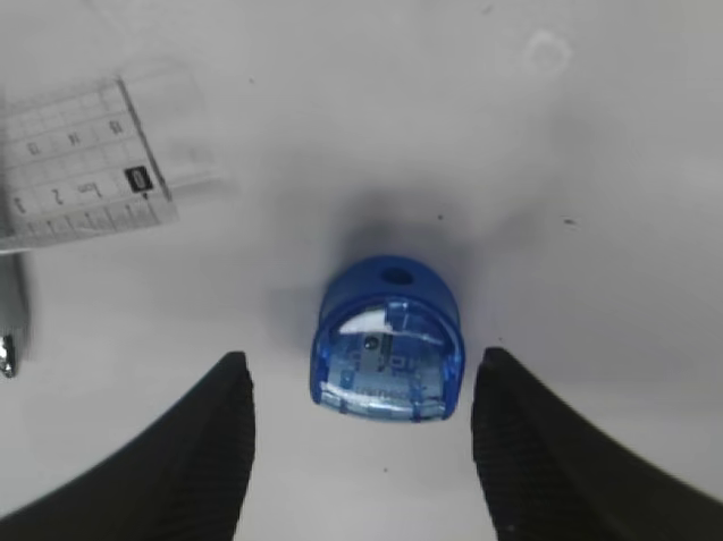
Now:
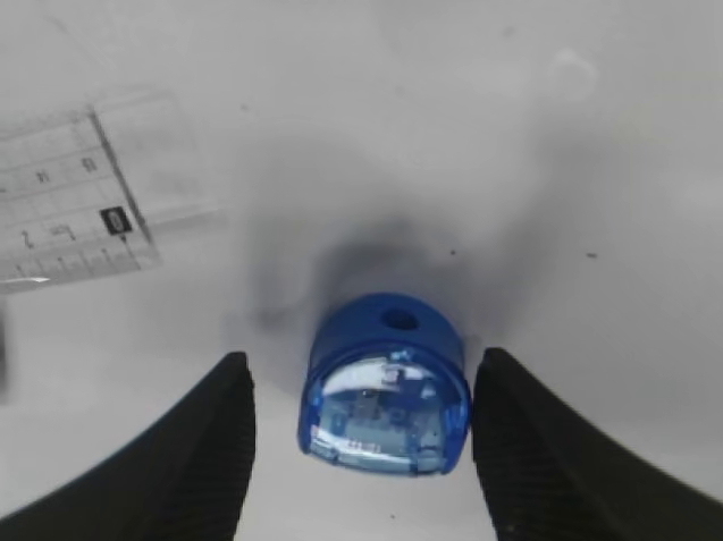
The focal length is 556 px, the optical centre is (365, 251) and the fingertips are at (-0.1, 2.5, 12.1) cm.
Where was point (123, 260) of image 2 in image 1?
[144, 215]
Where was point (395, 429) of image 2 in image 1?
[398, 380]
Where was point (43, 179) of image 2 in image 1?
[74, 141]
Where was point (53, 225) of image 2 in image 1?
[82, 183]
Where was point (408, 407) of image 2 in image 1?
[408, 355]
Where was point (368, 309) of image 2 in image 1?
[369, 267]
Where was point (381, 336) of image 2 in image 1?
[382, 290]
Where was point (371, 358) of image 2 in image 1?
[373, 310]
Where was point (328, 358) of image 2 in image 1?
[335, 312]
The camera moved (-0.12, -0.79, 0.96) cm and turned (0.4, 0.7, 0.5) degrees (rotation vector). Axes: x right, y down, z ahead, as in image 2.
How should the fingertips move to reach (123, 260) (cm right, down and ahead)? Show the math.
In image 1: (144, 215)
Lens distortion: small
Corrected for the turn = (144, 215) rotated by (-0.4, -0.7, -0.5) degrees = (136, 221)
Parallax in y = 221 − 260 = -39 px
Pixels from centre = 221 − 251 = -30 px
Depth = (focal length × move down − pixels from centre × move ahead) / parallax = (556 × (-0.79) − (-30) × 0.96) / (-39) = (-439.24 − (-28.8)) / (-39) = -410.44 / (-39) = 10.5 cm
Right of the camera = (x − centre x) × depth / focal length = (123 − 365) × 10.5 / 556 = -4.6 cm
Down from the camera = (y − centre y) × depth / focal length = (260 − 251) × 10.5 / 556 = 0.2 cm
Offset = (right, down, depth) − fingertips = (-4.6, 0.2, 10.5) − (-0.1, 2.5, 12.1) = (-4.5, -2.3, -1.6) cm
Would closing now pinch that exact spot? no
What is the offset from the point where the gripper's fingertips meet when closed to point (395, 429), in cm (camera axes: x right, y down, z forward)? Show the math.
In image 1: (398, 380)
Lens distortion: small
Corrected for the turn = (398, 380) rotated by (-0.4, -0.7, -0.5) degrees = (392, 384)
Parallax in y = 384 − 429 = -45 px
Pixels from centre = 384 − 251 = 133 px
Depth = (focal length × move down − pixels from centre × move ahead) / parallax = (556 × (-0.79) − 133 × 0.96) / (-45) = (-439.24 − 127.68) / (-45) = -566.92 / (-45) = 12.6 cm
Right of the camera = (x − centre x) × depth / focal length = (395 − 365) × 12.6 / 556 = 0.7 cm
Down from the camera = (y − centre y) × depth / focal length = (429 − 251) × 12.6 / 556 = 4.0 cm
Offset = (right, down, depth) − fingertips = (0.7, 4.0, 12.6) − (-0.1, 2.5, 12.1) = (0.8, 1.5, 0.5) cm
Would closing now pinch that exact spot? maybe
